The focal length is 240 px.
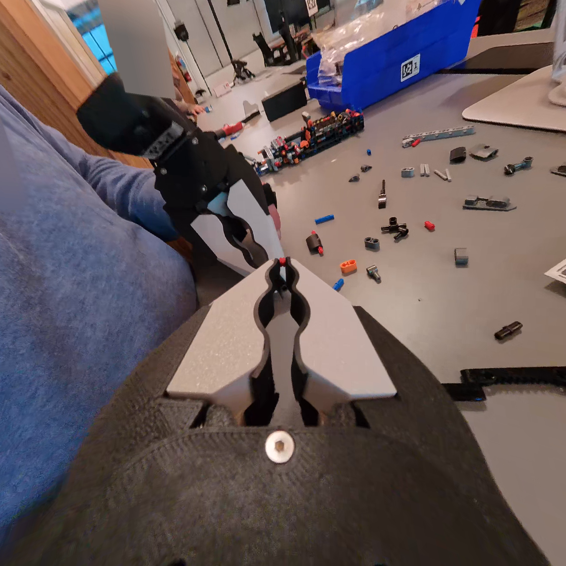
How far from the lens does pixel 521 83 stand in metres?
0.34

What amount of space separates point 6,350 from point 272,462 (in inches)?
6.76

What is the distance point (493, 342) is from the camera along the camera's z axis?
153 mm

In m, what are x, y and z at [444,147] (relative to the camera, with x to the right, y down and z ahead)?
(0.215, -0.180, 0.316)

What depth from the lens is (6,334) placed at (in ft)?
0.43

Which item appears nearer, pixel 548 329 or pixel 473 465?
pixel 473 465

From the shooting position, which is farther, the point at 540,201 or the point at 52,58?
the point at 52,58

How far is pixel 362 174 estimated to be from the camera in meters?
0.34

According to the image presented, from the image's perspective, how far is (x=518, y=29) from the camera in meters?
1.94

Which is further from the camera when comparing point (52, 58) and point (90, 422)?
point (52, 58)

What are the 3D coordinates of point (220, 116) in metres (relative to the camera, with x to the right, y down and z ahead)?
(-0.303, -0.812, 1.159)

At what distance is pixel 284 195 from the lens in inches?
15.17

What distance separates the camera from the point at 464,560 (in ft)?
0.12

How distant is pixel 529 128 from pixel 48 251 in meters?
0.50

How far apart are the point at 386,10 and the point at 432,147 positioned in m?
0.31

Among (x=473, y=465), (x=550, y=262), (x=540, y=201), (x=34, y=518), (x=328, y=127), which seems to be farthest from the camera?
(x=328, y=127)

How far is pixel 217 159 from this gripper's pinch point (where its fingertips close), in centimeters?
12.5

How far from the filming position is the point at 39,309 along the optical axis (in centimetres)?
14.9

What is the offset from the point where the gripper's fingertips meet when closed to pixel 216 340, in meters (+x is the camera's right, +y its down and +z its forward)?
(-0.022, 0.034, -0.074)

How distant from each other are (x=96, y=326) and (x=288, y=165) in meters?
0.41

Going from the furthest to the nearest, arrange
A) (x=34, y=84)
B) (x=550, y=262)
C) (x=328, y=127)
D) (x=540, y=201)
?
1. (x=34, y=84)
2. (x=328, y=127)
3. (x=540, y=201)
4. (x=550, y=262)

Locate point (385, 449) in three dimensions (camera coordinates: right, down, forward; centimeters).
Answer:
(2.1, 3.4, 4.9)

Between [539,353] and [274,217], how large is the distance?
0.23 meters

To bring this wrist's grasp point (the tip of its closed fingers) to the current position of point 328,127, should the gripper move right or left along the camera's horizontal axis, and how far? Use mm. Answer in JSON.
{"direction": "right", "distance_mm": 82}

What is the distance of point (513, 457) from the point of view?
119mm

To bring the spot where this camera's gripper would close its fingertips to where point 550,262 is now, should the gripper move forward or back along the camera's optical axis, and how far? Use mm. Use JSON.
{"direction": "forward", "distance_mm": 20}

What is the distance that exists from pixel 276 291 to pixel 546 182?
0.27m
